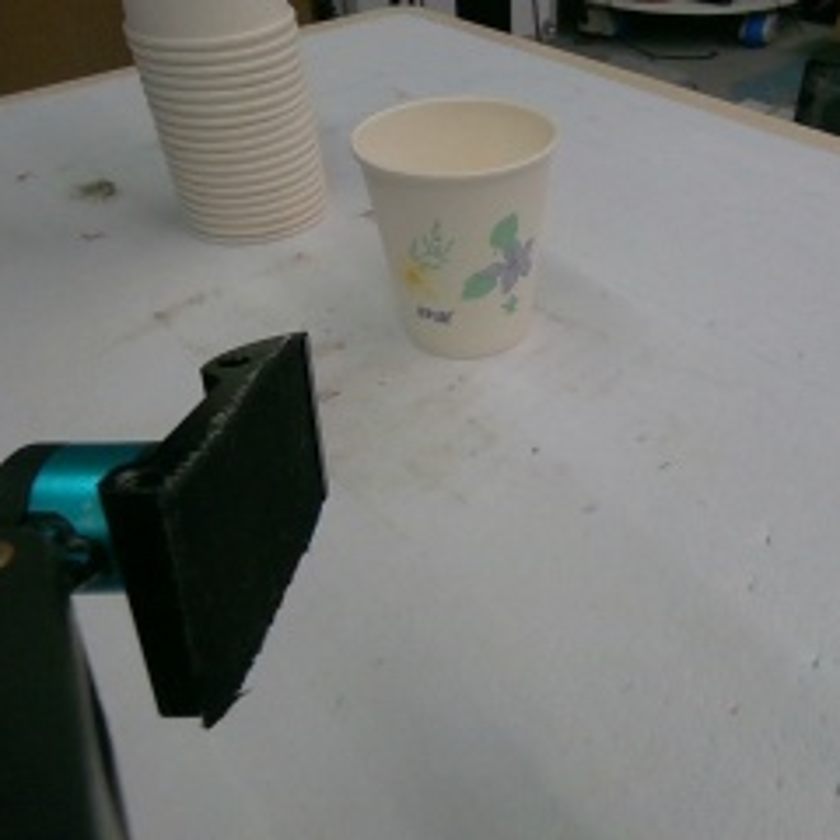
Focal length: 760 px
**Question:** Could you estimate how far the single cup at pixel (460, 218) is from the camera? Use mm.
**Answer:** 255 mm

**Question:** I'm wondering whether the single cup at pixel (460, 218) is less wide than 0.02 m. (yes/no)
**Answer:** no

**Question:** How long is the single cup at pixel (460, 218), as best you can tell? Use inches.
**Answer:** 3.8 in

